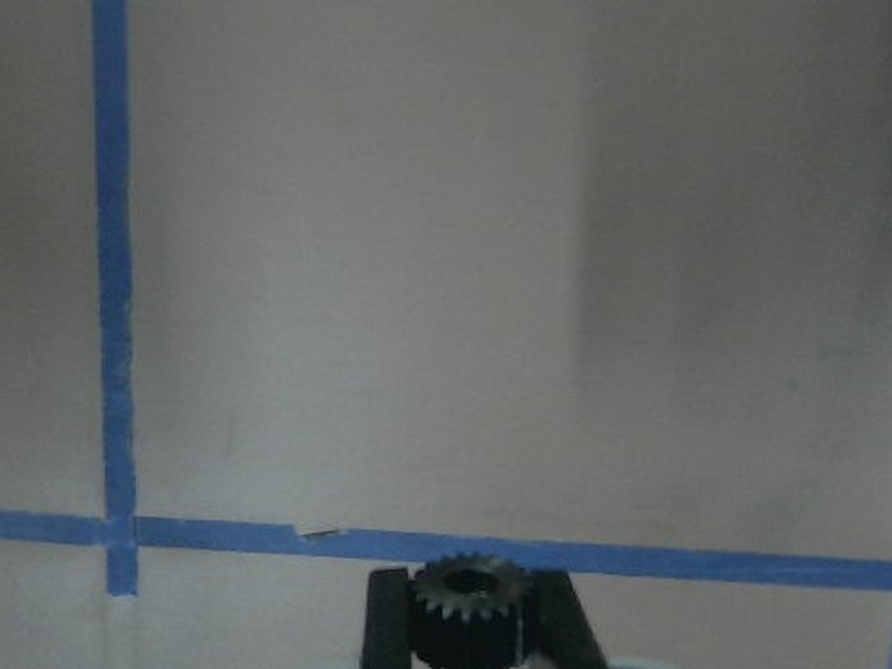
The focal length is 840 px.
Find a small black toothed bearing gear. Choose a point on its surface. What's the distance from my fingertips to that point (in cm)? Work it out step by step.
Where the fingertips would meet: at (468, 622), depth: about 16.0 cm
Small black toothed bearing gear: at (472, 601), depth: about 14.2 cm
Forward = object depth - fingertip depth = 14.2 - 16.0 = -1.8 cm
Right of the fingertips: about -0.1 cm
Down from the fingertips: about -1.0 cm
Distance = sqrt(forward^2 + right^2 + down^2) = sqrt((-1.8)^2 + (-0.1)^2 + (-1.0)^2) = 2.1 cm
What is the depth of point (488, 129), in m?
0.24
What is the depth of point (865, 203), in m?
0.24
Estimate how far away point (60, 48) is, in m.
0.24
